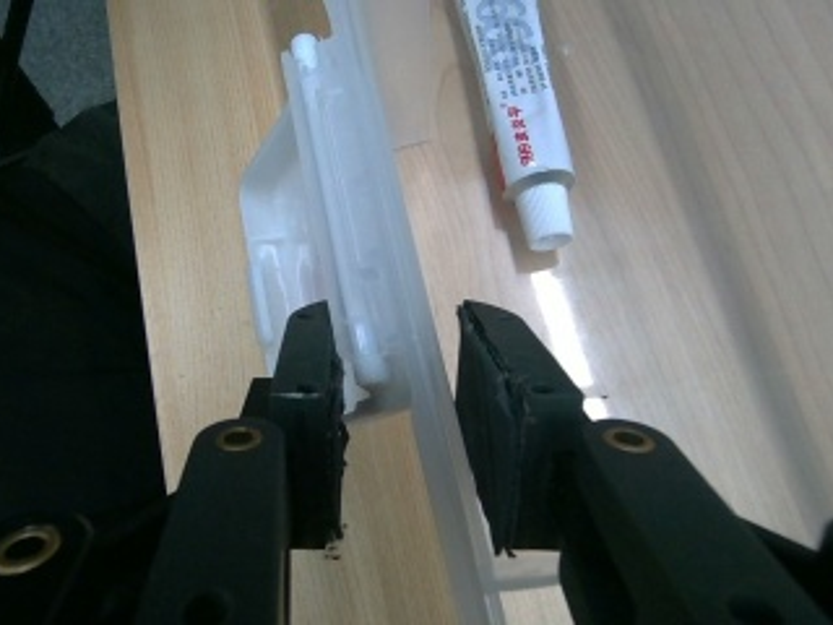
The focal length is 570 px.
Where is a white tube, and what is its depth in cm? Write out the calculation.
Position in the image: (527, 180)
Opposite edges: (492, 128), (558, 114)
Span in the image = √((558 − 492)² + (128 − 114)²) = 67 px
Physical span ≈ 2.0 cm
Depth = focal length × physical span / span in the image = 570 × 2.0 / 67 = 17.0 cm
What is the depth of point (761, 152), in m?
0.178
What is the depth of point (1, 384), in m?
0.201
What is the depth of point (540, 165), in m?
0.162
